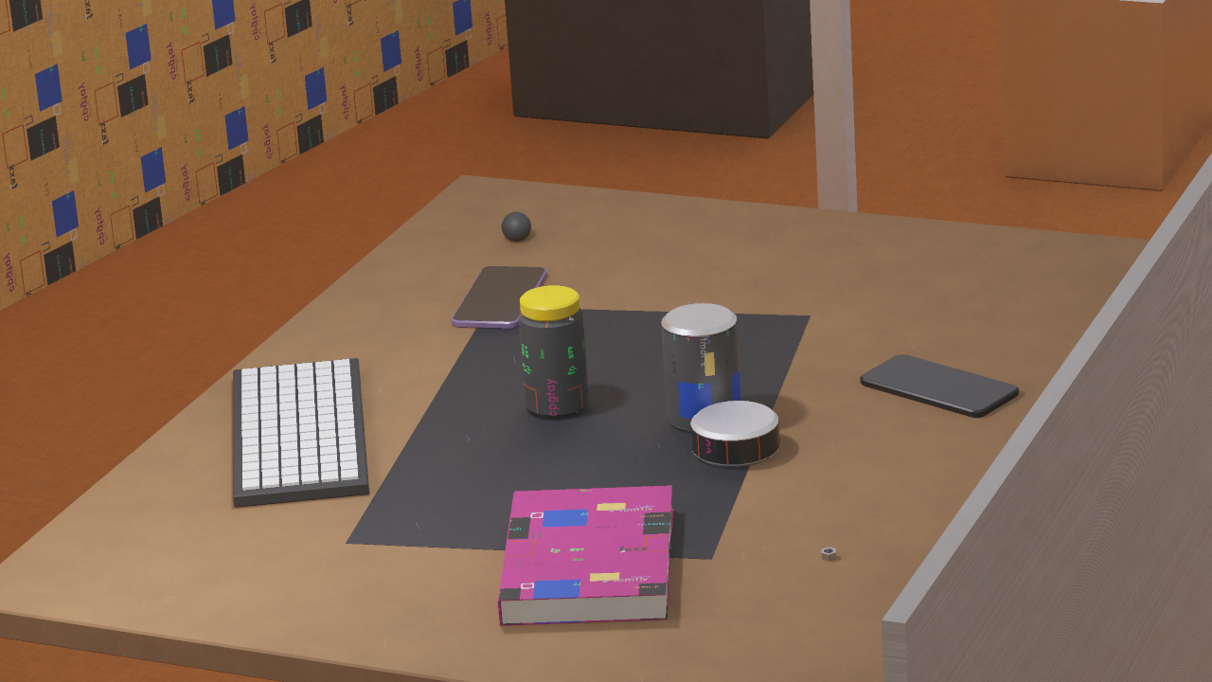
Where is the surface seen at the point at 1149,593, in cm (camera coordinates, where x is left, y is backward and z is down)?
(-55.2, -366.4, 25.7)

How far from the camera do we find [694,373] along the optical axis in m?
3.51

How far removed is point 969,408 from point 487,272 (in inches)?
25.32

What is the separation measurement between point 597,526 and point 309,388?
46.9 centimetres

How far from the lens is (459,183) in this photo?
4207 millimetres

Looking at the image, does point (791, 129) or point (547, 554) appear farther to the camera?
point (791, 129)

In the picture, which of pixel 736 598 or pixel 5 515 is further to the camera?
pixel 5 515

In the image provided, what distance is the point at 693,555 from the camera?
329.9cm

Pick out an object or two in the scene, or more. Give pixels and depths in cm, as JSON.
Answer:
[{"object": "keyboard", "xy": [298, 433], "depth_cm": 356.5}, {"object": "can", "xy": [699, 360], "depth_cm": 350.4}]

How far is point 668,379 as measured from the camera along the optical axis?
3534 mm

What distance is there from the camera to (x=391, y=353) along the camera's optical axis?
12.353 feet

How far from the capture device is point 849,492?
340.0 cm

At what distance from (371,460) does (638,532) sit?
1.170ft

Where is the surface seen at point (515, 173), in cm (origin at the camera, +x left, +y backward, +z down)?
(16.9, -674.5, -31.3)

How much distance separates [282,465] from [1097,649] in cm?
81.0

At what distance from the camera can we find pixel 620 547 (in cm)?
326.6

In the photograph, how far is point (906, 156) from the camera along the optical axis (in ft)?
21.98

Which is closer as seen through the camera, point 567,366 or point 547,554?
point 547,554
